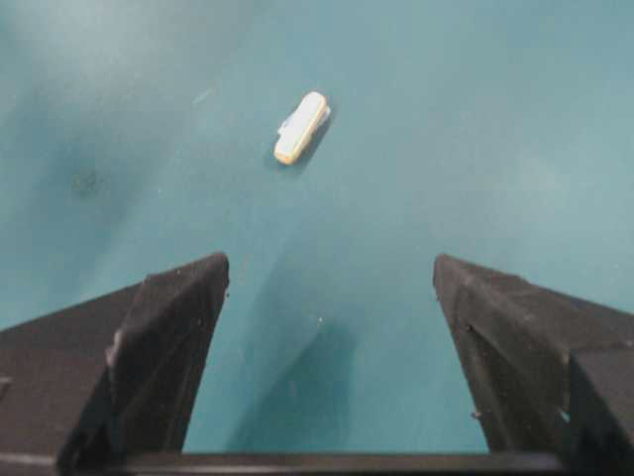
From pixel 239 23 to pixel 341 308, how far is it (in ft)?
0.328

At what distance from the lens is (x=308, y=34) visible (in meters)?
0.216

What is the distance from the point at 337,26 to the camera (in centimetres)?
21.9

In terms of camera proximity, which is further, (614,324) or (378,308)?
(378,308)

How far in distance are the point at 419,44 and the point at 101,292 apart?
0.134 meters

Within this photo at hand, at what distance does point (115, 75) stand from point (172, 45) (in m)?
0.021

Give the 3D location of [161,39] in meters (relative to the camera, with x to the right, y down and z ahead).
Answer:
(-0.048, -0.067, 0.207)

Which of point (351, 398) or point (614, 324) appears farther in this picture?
point (351, 398)

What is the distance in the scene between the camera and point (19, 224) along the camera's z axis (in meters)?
0.184

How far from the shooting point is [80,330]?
0.091 metres

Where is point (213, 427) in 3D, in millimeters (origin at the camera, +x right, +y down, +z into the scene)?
(-28, 50, 179)

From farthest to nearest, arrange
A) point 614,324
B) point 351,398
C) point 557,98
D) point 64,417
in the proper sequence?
1. point 557,98
2. point 351,398
3. point 614,324
4. point 64,417

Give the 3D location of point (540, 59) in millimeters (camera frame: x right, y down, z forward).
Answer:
(81, -67, 230)

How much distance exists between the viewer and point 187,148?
19.9 cm

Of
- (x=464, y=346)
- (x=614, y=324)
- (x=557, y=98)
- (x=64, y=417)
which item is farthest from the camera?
(x=557, y=98)

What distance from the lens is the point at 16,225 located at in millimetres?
184

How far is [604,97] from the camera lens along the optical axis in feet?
0.757

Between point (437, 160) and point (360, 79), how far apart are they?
3.7 centimetres

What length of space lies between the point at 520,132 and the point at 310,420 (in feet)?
0.394

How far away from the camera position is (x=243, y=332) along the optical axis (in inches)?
7.39

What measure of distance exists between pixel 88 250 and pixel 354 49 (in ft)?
0.357

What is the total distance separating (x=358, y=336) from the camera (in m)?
0.193
